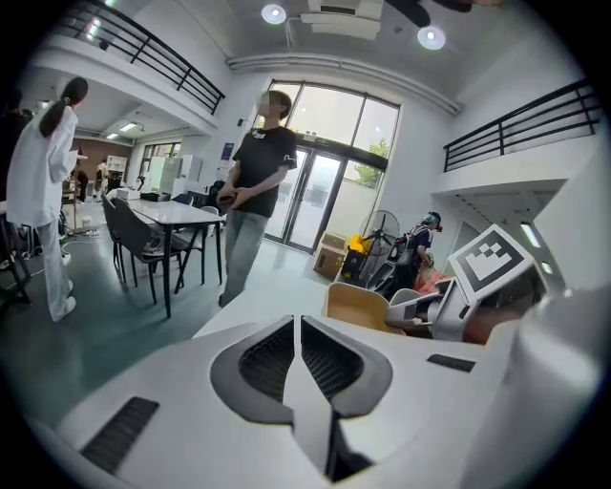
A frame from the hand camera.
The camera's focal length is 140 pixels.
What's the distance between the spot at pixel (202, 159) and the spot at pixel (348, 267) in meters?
Around 4.65 meters
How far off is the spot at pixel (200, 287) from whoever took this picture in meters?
Around 1.25 meters
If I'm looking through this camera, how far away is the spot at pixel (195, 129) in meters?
Around 2.56 meters
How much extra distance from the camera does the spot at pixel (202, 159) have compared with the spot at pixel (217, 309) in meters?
Around 2.06 meters
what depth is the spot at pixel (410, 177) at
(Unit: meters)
Around 2.58 meters
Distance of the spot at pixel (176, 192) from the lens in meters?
Around 2.93 meters
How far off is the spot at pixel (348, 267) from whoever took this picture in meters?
Around 2.89 meters
